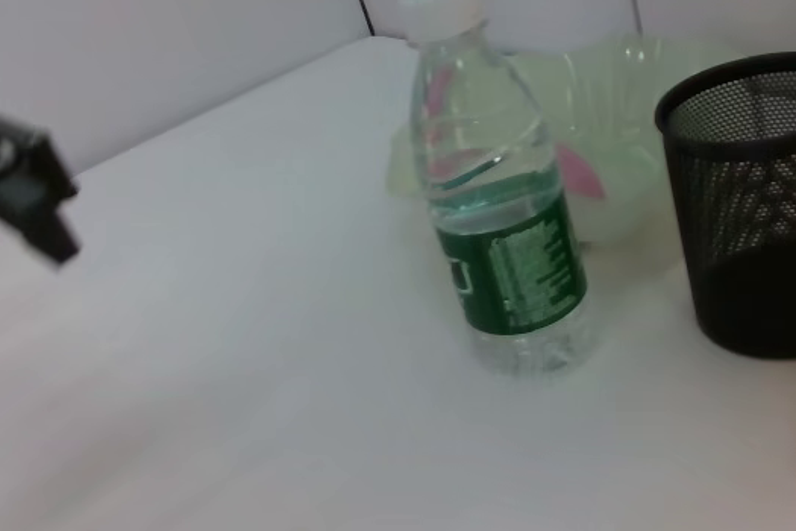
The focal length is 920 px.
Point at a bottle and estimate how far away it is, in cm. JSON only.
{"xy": [485, 160], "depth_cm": 36.7}
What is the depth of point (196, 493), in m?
0.41
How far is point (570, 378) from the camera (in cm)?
41.0
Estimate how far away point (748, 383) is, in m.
0.38
